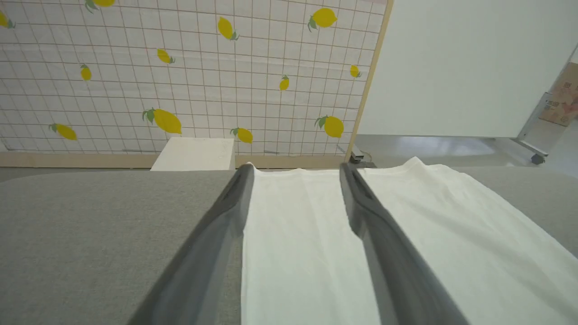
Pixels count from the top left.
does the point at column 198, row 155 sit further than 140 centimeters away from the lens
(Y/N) N
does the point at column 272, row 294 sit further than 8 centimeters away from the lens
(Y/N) Y
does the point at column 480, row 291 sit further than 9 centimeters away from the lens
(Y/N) Y
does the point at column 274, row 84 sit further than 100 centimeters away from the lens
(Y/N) N
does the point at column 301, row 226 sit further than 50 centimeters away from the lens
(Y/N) N
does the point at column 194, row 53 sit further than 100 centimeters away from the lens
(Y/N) N
